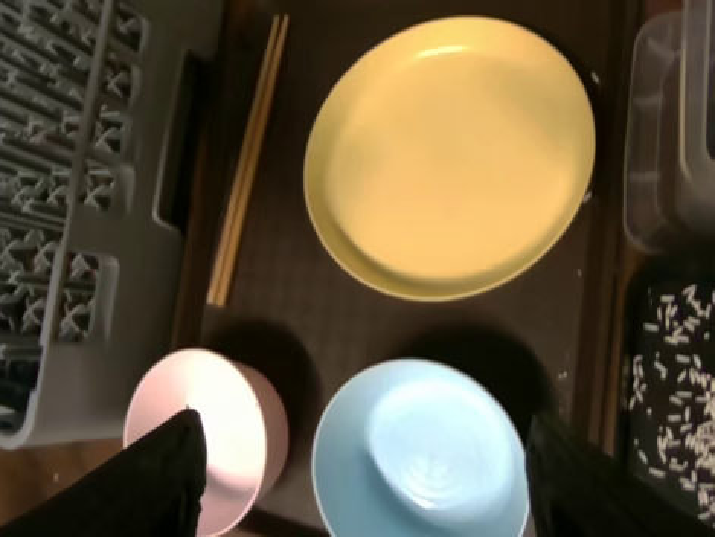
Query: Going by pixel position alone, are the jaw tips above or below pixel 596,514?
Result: above
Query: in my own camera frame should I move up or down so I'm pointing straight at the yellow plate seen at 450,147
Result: up
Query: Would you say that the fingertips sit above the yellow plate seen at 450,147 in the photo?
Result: no
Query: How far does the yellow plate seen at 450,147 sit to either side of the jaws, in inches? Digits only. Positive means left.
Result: -2.3
